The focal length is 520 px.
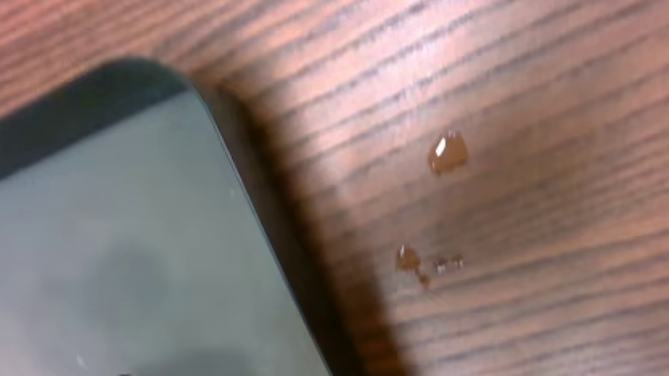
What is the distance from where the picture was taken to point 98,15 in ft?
0.661

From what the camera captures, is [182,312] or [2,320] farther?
[2,320]

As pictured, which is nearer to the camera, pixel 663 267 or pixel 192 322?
pixel 663 267

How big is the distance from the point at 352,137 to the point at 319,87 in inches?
0.82

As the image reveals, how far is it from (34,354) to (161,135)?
11.8 cm

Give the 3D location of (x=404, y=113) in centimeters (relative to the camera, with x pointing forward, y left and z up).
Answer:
(18.1, -2.5, 2.6)

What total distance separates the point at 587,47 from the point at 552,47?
0.44 inches

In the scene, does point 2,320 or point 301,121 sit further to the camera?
point 2,320

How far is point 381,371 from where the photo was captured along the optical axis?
0.201 m

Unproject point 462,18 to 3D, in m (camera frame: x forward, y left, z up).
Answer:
(0.170, -0.042, 0.056)

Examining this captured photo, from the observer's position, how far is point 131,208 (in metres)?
0.210

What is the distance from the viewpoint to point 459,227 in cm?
18.3

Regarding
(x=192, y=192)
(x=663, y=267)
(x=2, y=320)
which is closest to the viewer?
(x=663, y=267)

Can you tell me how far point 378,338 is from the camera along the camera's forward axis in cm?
19.8

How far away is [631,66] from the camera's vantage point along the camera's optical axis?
0.525 feet

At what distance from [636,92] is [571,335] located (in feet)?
0.289

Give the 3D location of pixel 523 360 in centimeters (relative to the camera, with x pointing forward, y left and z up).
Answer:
(18.6, -7.1, -6.5)

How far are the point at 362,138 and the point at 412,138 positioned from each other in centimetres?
1.8

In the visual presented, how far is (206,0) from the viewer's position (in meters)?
0.191

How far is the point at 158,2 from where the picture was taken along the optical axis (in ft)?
0.640

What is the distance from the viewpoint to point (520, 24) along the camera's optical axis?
16.6 cm

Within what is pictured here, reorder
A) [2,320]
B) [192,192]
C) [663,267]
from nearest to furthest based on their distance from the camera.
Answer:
1. [663,267]
2. [192,192]
3. [2,320]

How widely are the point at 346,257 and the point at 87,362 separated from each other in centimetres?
12.4
